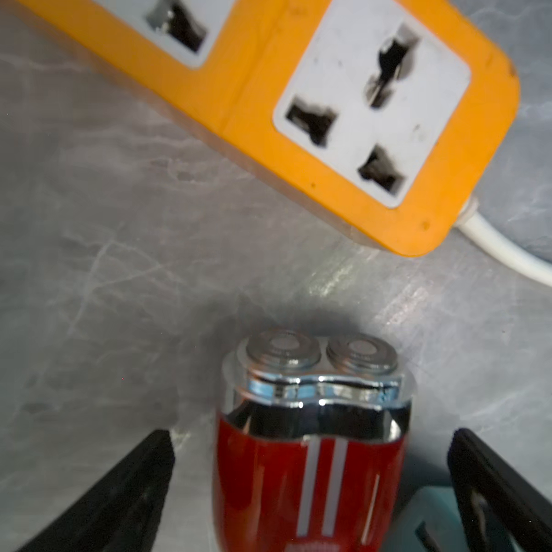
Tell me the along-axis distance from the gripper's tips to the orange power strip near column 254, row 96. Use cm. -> About 1.0 cm along the axis.
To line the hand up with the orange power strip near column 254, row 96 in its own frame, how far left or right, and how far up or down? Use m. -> Move the gripper 0.012 m left and 0.089 m up.
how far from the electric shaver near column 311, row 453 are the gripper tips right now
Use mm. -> Roughly 19 mm.
